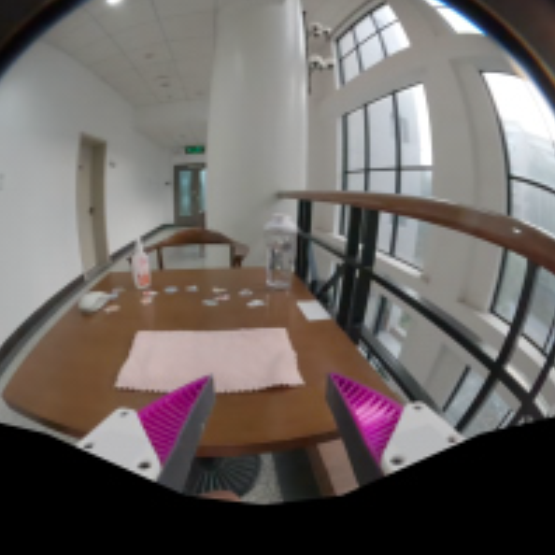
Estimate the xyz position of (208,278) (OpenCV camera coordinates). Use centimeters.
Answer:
(-22.6, 0.4, 78.8)

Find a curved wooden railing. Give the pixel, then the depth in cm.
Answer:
(469, 228), 30.4 cm

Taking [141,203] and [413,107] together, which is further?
[141,203]

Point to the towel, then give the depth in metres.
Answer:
[211, 360], 0.390 metres

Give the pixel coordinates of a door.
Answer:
[93,200]

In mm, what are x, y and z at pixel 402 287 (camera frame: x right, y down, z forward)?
(315, 23, 562)

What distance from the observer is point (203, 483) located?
2.233 feet

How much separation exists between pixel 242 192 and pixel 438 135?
10.566ft

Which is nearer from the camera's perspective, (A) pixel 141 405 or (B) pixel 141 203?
(A) pixel 141 405

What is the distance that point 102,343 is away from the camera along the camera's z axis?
39.6cm

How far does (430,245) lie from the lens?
3.32m

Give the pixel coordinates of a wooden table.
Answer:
(49,377)

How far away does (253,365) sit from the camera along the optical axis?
0.38m

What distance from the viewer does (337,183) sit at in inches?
234.71

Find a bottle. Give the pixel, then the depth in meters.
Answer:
(141, 262), 0.651 meters

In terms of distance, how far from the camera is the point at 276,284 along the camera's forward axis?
70.5 cm

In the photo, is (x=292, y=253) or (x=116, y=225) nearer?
(x=292, y=253)

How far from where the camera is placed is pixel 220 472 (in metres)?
0.75

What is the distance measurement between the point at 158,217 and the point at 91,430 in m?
7.35

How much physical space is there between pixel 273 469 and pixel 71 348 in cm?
90.4

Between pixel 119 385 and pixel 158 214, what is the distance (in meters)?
7.20

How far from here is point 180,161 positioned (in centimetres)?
649.7
